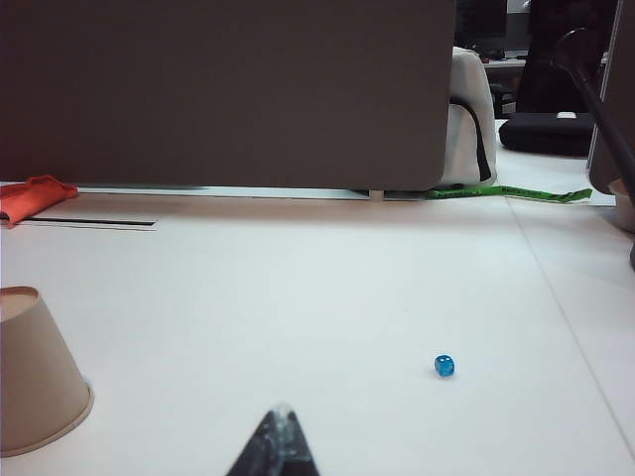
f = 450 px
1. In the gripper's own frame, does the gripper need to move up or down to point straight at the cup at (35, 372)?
down
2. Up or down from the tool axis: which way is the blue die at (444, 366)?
down
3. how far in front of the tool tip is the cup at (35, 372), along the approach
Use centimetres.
~13.9 centimetres
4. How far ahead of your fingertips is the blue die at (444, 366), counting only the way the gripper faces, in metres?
~0.184 metres
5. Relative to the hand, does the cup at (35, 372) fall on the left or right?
left
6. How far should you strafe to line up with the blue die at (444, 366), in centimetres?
9.9 centimetres right
